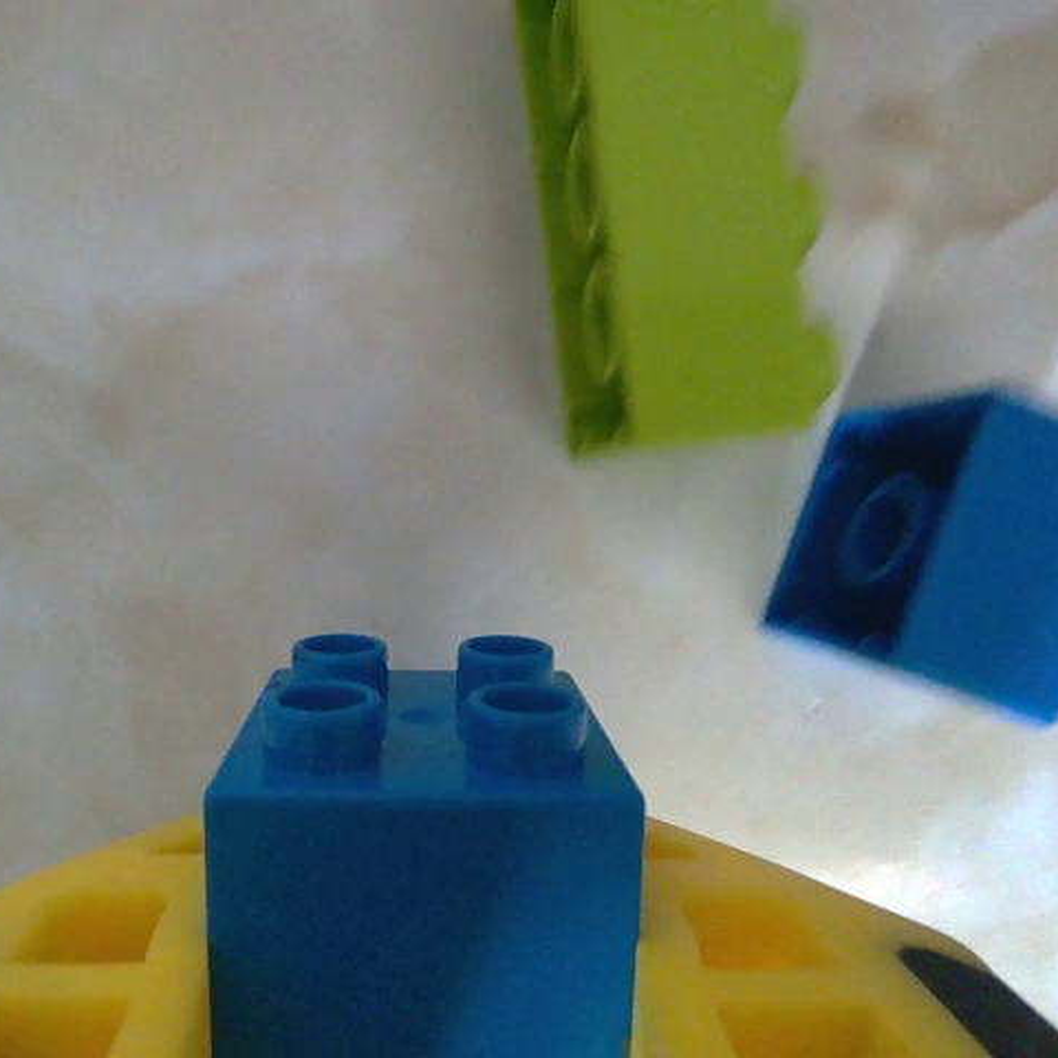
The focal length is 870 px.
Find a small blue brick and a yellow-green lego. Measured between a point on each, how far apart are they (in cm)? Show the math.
Small blue brick: pixel (964, 534), depth ≈ 8.7 cm
Yellow-green lego: pixel (679, 210), depth ≈ 8.5 cm
Offset across the image ≈ 4.4 cm
Depth offset = 8.7 − 8.5 = 0.2 cm
Total distance = √(offset across the image² + depth offset²) = √(4.4² + 0.2²) = 4.4 cm
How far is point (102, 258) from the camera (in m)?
0.114
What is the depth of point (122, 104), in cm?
11.3
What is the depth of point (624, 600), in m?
0.118
